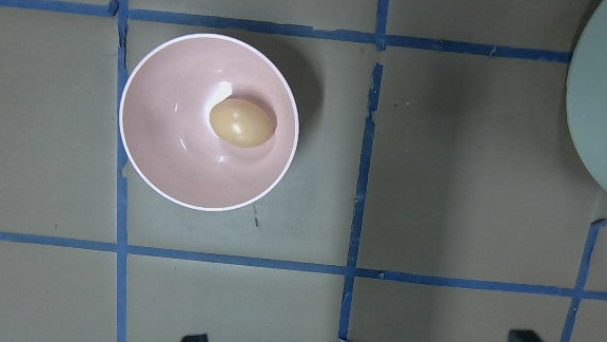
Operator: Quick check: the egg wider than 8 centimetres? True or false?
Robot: False.
